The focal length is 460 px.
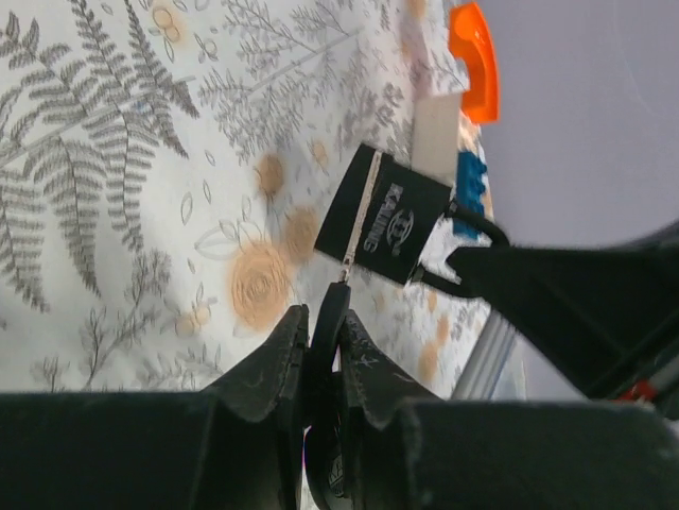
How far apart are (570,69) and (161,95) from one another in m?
0.44

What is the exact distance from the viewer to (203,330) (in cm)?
19.9

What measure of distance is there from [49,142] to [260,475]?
14.0cm

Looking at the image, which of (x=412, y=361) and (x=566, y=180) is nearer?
(x=412, y=361)

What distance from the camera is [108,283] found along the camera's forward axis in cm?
16.4

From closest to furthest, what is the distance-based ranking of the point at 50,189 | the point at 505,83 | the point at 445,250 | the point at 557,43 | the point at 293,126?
1. the point at 50,189
2. the point at 293,126
3. the point at 445,250
4. the point at 557,43
5. the point at 505,83

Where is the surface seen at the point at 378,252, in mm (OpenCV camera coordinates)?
(18, -1, 213)

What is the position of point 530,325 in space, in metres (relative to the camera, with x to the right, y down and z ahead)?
(0.084, 0.031, 0.203)

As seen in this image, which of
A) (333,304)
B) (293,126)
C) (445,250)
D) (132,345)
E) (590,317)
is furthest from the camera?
(445,250)

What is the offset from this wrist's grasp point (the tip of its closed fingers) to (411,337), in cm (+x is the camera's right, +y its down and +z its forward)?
(6.4, 4.6, 22.2)

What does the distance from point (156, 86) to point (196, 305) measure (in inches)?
3.58

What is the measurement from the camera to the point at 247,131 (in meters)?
0.22

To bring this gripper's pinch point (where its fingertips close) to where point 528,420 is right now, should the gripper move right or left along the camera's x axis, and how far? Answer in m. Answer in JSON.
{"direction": "right", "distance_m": 0.020}

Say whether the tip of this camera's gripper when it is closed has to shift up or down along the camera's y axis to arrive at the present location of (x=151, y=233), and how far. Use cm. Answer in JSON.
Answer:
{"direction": "up", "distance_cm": 2.9}

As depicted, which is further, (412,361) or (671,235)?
(412,361)

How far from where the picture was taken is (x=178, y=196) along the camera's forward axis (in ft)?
0.62

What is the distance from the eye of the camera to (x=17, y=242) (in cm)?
13.9

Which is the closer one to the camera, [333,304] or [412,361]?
[333,304]

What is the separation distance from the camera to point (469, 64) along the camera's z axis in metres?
0.34

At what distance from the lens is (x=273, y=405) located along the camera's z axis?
0.07 meters

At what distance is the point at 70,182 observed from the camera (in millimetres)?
152

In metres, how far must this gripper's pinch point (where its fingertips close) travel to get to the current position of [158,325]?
0.07

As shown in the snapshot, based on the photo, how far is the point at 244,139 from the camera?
219 millimetres

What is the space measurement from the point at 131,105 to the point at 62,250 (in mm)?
60

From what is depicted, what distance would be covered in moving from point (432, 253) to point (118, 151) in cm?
28.9

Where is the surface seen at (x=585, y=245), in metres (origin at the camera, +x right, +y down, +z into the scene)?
(0.293, -0.011, 0.548)

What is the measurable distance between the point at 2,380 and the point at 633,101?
21.37 inches
